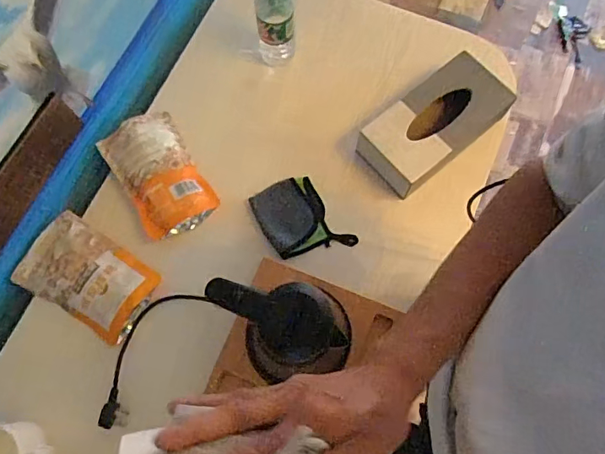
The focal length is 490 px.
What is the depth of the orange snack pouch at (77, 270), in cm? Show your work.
Endpoints: (34, 241), (138, 313)
Physical size ≈ 20.1 cm
Size in the image = √((138 - 34)² + (313 - 241)²) = 126 px
Distance from the camera = focal length × physical size / size in the image = 490 × 20.1 / 126 = 78.2 cm
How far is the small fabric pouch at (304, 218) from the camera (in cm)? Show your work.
Endpoints: (248, 199), (358, 242)
Physical size ≈ 19.5 cm
Size in the image = √((358 - 248)² + (242 - 199)²) = 118 px
Distance from the camera = focal length × physical size / size in the image = 490 × 19.5 / 118 = 81.0 cm
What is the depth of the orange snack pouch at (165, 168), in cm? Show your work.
Endpoints: (128, 118), (193, 229)
Physical size ≈ 21.7 cm
Size in the image = √((193 - 128)² + (229 - 118)²) = 129 px
Distance from the camera = focal length × physical size / size in the image = 490 × 21.7 / 129 = 82.4 cm
